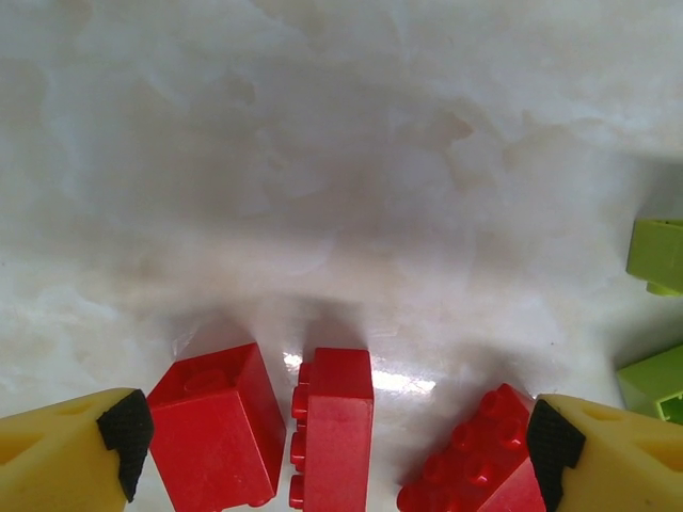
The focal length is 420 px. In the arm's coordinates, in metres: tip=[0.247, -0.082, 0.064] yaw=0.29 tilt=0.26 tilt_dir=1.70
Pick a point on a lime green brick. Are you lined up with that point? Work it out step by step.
Lime green brick: at (655, 255)
Spot straight below the gripper: (331, 327)
Gap right in the image ≈ 0.102 m
Gap up in the image ≈ 0.028 m
Image right, in the arm's axes = (cos(yaw), sin(yaw)) = (cos(0.29), sin(0.29)) = (0.958, 0.286)
Image up, in the arm's axes = (-sin(yaw), cos(yaw)) = (-0.286, 0.958)
Move = gap right * image right + gap up * image up = 0.102 * (0.958, 0.286) + 0.028 * (-0.286, 0.958) = (0.090, 0.056) m
Target = tip + move = (0.247, -0.082) + (0.090, 0.056) = (0.337, -0.026) m
Length of the move = sqrt(0.090^2 + 0.056^2) = 0.106 m
Lined up (within 0.02 m)? 0.106 >= 0.02, so no
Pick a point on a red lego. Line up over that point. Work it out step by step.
Red lego: at (333, 402)
Spot straight below the gripper: (331, 327)
Gap right in the image ≈ 0.001 m
Gap up in the image ≈ -0.012 m
Image right, in the arm's axes = (cos(yaw), sin(yaw)) = (cos(0.29), sin(0.29)) = (0.958, 0.286)
Image up, in the arm's axes = (-sin(yaw), cos(yaw)) = (-0.286, 0.958)
Move = gap right * image right + gap up * image up = 0.001 * (0.958, 0.286) + (-0.012) * (-0.286, 0.958) = (0.004, -0.011) m
Target = tip + move = (0.247, -0.082) + (0.004, -0.011) = (0.251, -0.093) m
Length of the move = sqrt(0.004^2 + (-0.011)^2) = 0.012 m
Lined up before moving (within 0.02 m)? 0.012 < 0.02, so yes
